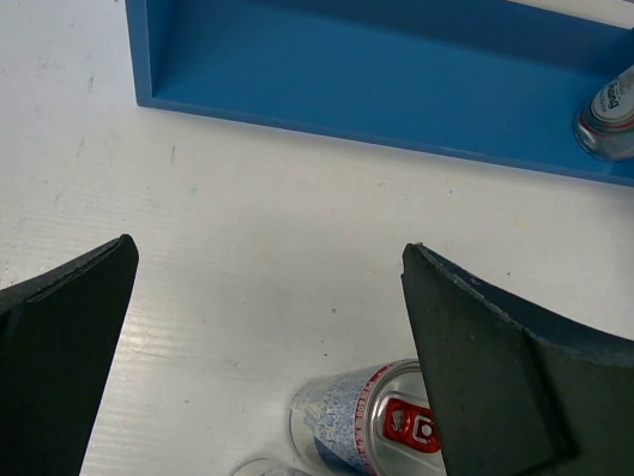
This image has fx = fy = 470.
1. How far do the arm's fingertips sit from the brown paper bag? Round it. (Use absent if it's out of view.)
absent
2. is there a can here
Reply YES or NO.
YES
